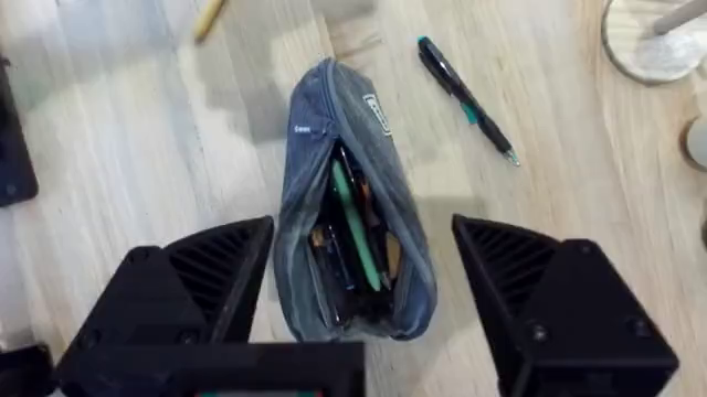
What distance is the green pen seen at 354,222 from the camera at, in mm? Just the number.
331

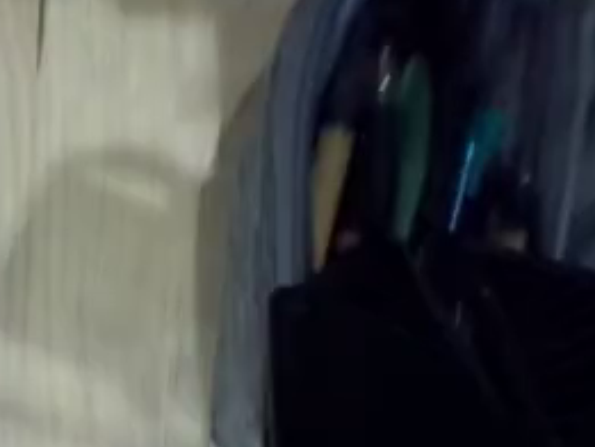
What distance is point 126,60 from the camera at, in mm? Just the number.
260

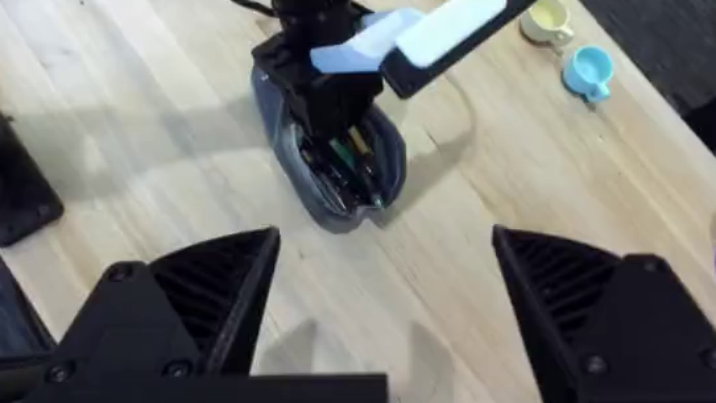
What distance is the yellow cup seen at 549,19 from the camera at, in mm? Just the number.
627

